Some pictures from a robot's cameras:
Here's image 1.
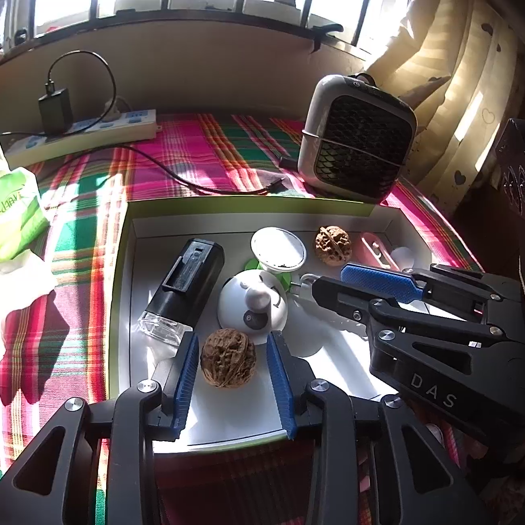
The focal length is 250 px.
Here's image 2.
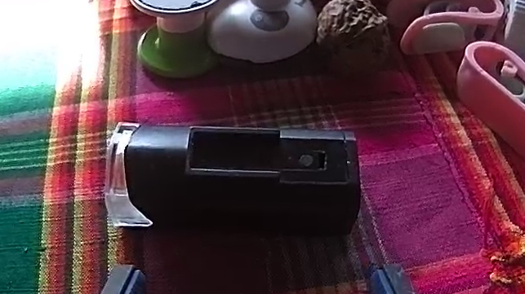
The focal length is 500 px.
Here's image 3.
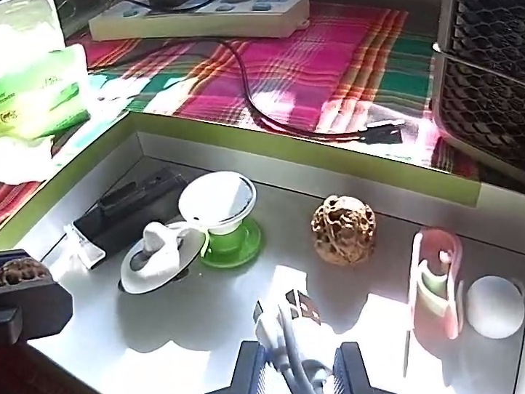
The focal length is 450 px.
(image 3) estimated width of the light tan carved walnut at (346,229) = 1.1 inches.
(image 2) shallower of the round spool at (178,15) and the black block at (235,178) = The black block.
